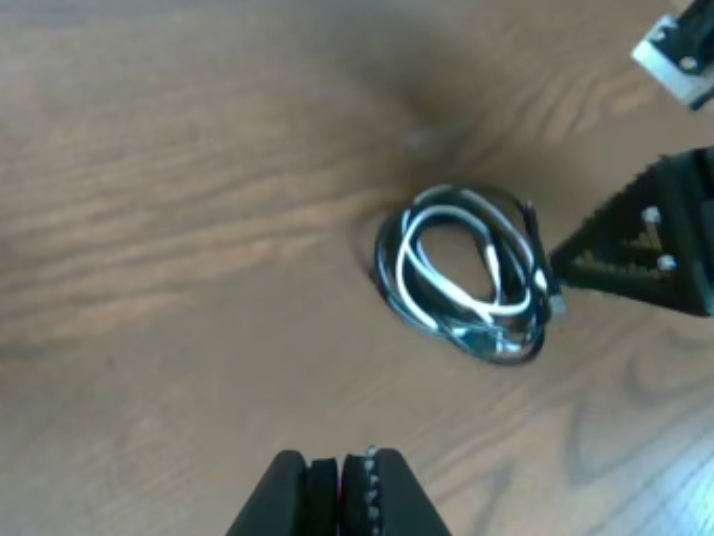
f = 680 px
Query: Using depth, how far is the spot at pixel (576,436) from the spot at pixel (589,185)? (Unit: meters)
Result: It comes to 0.233m.
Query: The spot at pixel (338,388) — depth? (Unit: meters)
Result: Maybe 0.397m.
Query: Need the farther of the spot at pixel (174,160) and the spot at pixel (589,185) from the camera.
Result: The spot at pixel (589,185) lies farther out.
